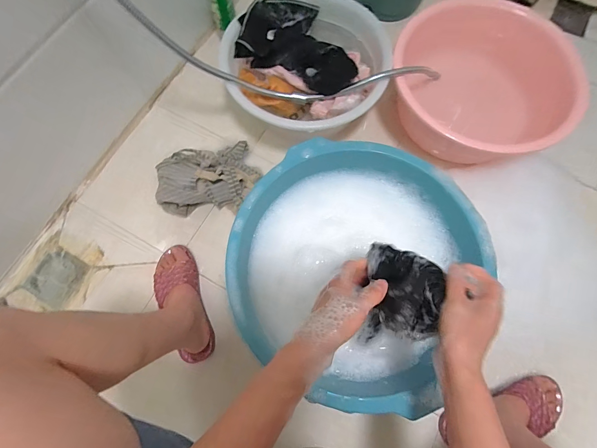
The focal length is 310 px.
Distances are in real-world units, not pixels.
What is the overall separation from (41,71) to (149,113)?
234 mm

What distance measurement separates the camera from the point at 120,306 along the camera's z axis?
636 mm

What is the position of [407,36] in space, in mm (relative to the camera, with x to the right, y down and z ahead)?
(223, -383, 619)

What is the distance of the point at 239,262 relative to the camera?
46.2 cm

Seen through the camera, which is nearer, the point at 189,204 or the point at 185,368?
the point at 185,368

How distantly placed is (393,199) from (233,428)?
415mm

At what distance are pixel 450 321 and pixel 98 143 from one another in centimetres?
76.1

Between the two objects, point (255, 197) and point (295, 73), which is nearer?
point (255, 197)

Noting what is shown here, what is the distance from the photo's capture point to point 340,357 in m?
0.47

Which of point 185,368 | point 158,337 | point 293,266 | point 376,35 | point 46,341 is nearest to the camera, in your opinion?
point 46,341

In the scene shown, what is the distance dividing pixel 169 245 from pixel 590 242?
2.820 ft

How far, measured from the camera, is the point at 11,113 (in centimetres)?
50.9

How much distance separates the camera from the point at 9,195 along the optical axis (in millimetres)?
580

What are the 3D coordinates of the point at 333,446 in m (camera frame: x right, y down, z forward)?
(0.064, 0.399, 0.554)

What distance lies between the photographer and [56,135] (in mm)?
598

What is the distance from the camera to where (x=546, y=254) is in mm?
609

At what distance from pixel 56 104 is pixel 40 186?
0.17m

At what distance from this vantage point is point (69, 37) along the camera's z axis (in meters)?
0.53

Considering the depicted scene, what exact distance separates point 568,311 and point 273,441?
62.9 cm

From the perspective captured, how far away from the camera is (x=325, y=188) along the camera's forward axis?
21.27 inches

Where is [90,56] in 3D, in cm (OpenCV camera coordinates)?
(-39.6, -31.9, 57.6)

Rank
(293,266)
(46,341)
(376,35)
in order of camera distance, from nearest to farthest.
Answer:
(46,341), (293,266), (376,35)

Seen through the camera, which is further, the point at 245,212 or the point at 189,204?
the point at 189,204
